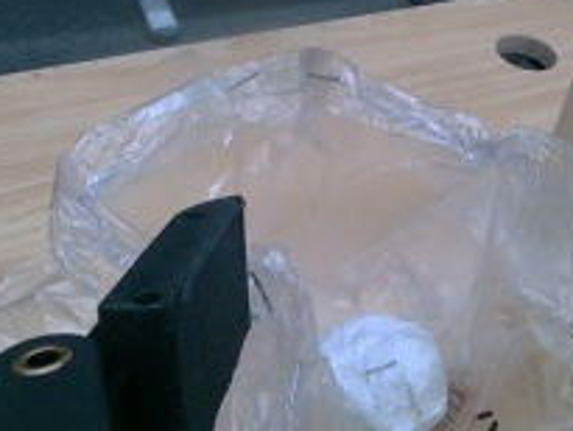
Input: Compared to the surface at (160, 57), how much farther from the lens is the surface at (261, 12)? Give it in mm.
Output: 1220
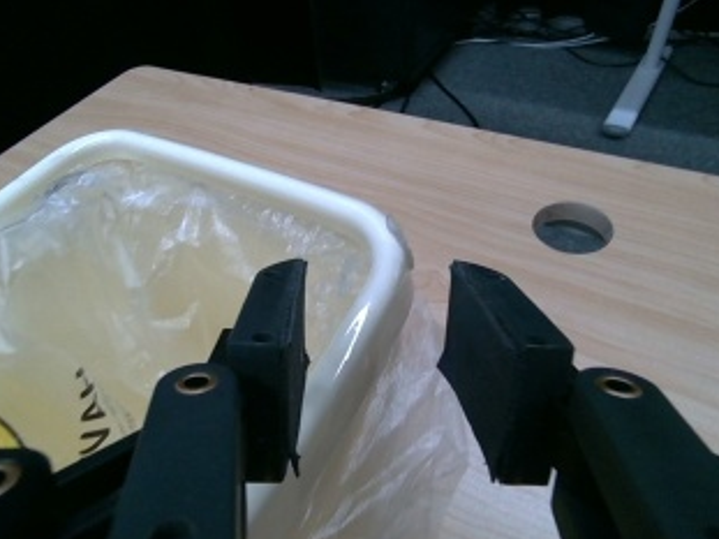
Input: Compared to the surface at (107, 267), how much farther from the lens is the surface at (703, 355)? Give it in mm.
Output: 66
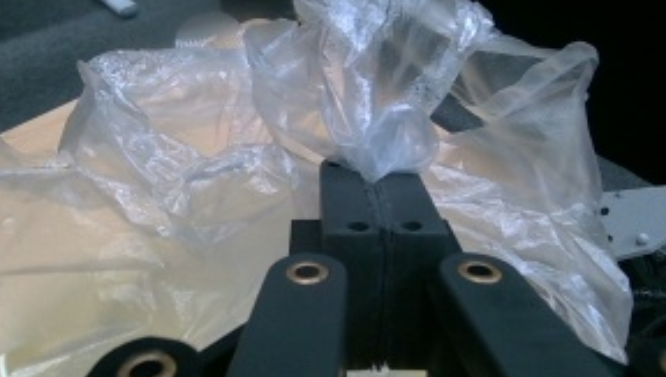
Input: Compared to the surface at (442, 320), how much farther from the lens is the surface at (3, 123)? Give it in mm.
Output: 1146
